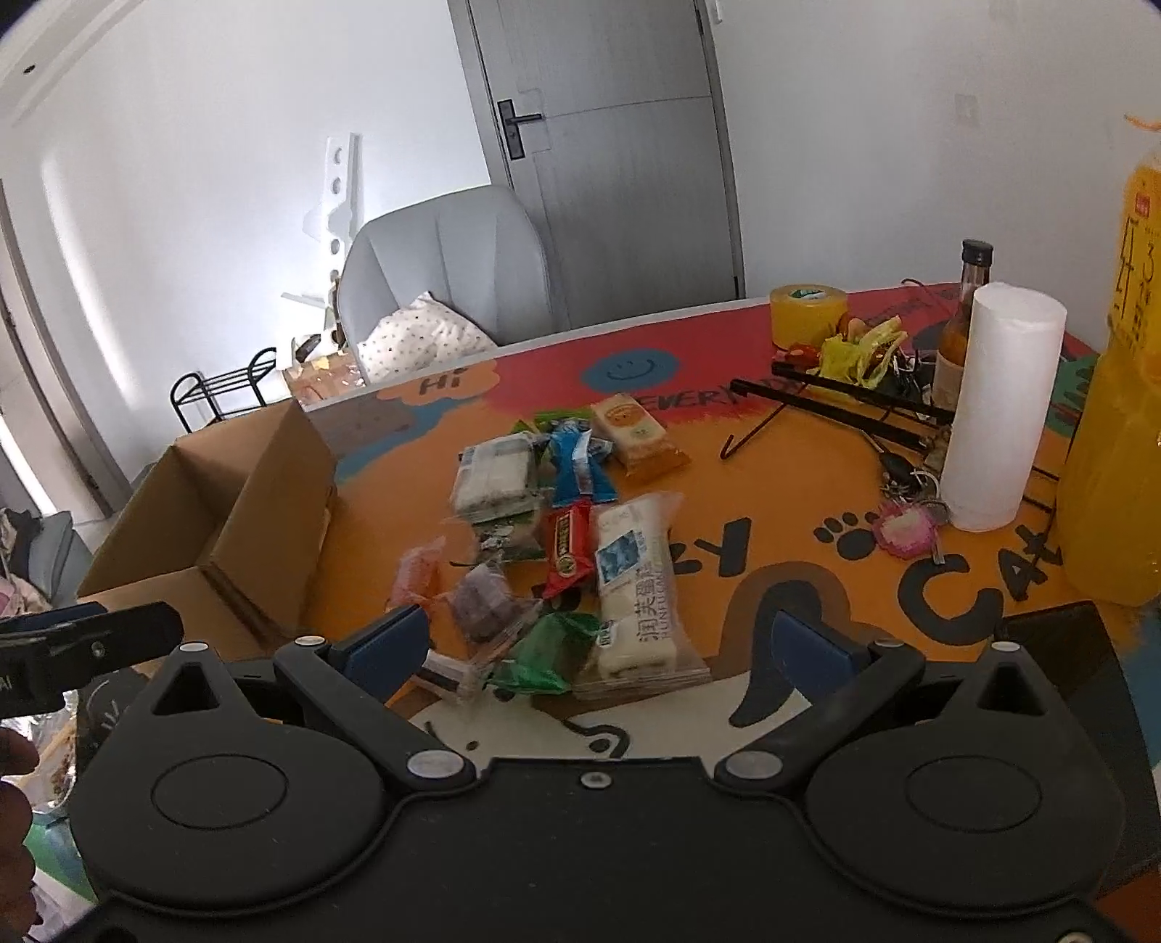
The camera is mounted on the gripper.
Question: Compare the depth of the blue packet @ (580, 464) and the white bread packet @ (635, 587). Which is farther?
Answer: the blue packet

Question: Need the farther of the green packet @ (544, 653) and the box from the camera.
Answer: the box

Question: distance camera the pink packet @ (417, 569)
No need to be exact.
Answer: 13 in

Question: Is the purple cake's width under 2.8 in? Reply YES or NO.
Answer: YES

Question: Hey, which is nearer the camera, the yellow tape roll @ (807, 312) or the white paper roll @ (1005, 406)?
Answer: the white paper roll

